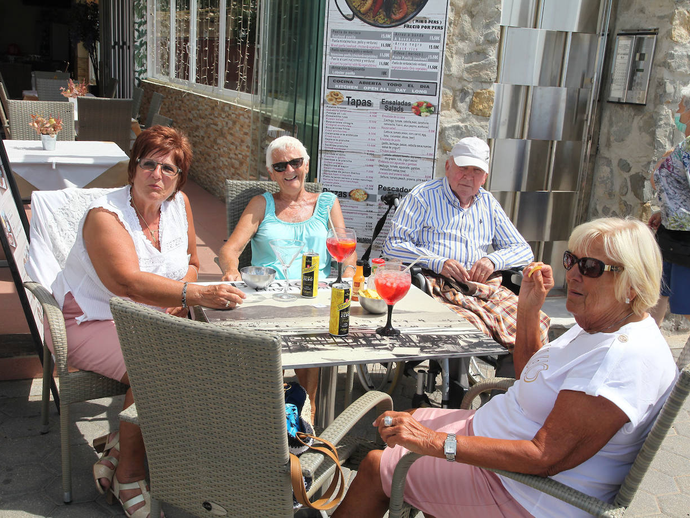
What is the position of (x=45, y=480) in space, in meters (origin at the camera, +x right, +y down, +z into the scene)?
(-1.09, 0.81, 2.39)

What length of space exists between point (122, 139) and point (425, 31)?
13.2 feet

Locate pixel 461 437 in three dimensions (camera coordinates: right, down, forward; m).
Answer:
(0.28, 0.44, 1.62)

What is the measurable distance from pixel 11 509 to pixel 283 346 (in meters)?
1.13

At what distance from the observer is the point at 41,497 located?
2.29 meters

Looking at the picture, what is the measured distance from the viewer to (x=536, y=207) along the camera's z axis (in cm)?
458

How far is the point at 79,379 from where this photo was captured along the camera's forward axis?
2259 millimetres

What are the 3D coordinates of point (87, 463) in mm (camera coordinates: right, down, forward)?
(-986, 785, 2508)

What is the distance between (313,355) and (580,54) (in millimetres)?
3289

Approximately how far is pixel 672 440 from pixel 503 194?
1.95m

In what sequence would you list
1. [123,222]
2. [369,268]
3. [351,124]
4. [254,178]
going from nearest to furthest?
[123,222]
[369,268]
[351,124]
[254,178]

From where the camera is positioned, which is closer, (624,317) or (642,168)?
(624,317)

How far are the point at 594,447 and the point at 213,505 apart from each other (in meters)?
0.94

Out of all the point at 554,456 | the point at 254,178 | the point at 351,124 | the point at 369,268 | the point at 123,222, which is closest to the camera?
the point at 554,456

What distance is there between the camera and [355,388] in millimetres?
3403

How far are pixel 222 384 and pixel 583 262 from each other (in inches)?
37.6

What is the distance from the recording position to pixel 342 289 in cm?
206

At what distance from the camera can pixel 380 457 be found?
182 centimetres

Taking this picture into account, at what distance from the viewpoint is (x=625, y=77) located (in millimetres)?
4292

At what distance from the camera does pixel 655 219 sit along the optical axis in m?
3.72

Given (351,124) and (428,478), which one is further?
(351,124)

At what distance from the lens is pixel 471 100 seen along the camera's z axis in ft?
13.0

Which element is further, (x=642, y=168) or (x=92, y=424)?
(x=642, y=168)
